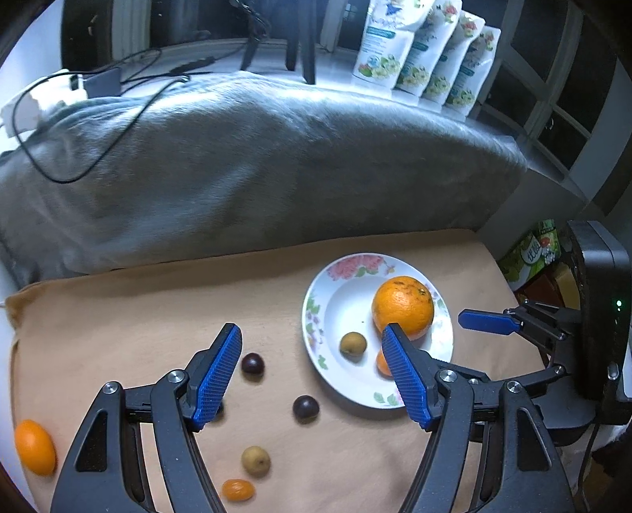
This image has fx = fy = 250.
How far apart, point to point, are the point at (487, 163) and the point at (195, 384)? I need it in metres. About 0.387 metres.
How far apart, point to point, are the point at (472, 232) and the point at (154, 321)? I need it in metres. About 0.529 metres.
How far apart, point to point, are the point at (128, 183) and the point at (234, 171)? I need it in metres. About 0.097 metres.
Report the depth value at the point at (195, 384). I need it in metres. About 0.067 metres.
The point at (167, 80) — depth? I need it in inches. About 8.2 inches.
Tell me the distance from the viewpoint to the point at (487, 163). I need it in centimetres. About 26.6 centimetres.
